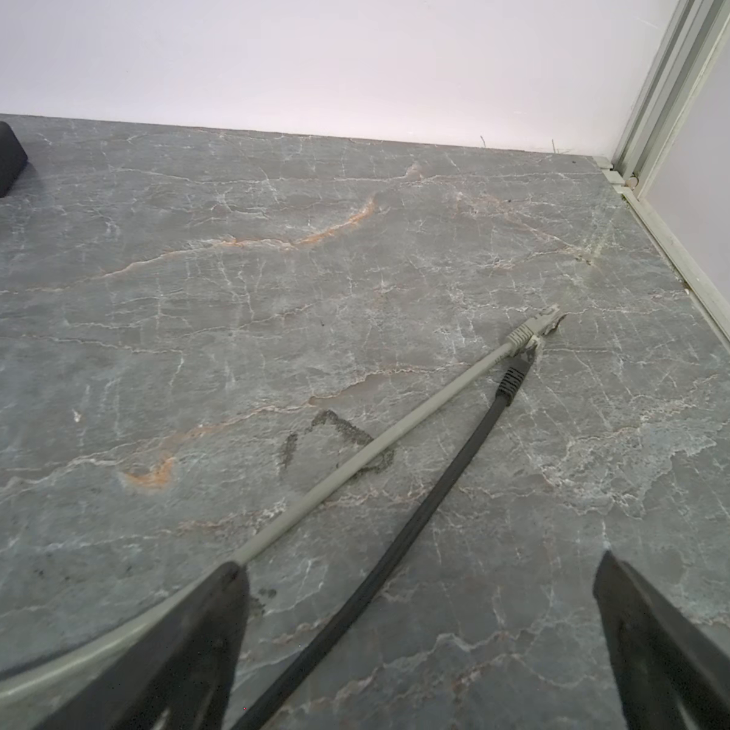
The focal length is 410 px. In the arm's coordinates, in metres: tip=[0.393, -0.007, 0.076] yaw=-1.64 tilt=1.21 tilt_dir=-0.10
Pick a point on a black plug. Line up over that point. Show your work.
Black plug: at (514, 379)
Going straight down, the gripper lands at: (404, 639)
Error right in the picture ≈ 0.055 m
Error up in the picture ≈ 0.105 m
Picture right, in the arm's axes = (cos(yaw), sin(yaw)) = (cos(-1.64), sin(-1.64)) = (-0.069, -0.998)
Picture up, in the arm's axes = (-sin(yaw), cos(yaw)) = (0.998, -0.069)
Move = error right × picture right + error up × picture up = 0.055 × (-0.069, -0.998) + 0.105 × (0.998, -0.069) = (0.101, -0.062) m
New position = tip + move = (0.393, -0.007) + (0.101, -0.062) = (0.494, -0.069) m
Distance to move = √(0.101² + (-0.062)²) = 0.119 m
Lined up already (within 0.02 m)? 0.119 ≥ 0.02, so no
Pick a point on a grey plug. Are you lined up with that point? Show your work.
Grey plug: at (534, 329)
Going straight down, the gripper lands at: (404, 639)
Error right in the picture ≈ 0.072 m
Error up in the picture ≈ 0.139 m
Picture right, in the arm's axes = (cos(yaw), sin(yaw)) = (cos(-1.64), sin(-1.64)) = (-0.069, -0.998)
Picture up, in the arm's axes = (-sin(yaw), cos(yaw)) = (0.998, -0.069)
Move = error right × picture right + error up × picture up = 0.072 × (-0.069, -0.998) + 0.139 × (0.998, -0.069) = (0.134, -0.081) m
New position = tip + move = (0.393, -0.007) + (0.134, -0.081) = (0.527, -0.088) m
Distance to move = √(0.134² + (-0.081)²) = 0.157 m
Lined up (within 0.02 m)? 0.157 ≥ 0.02, so no
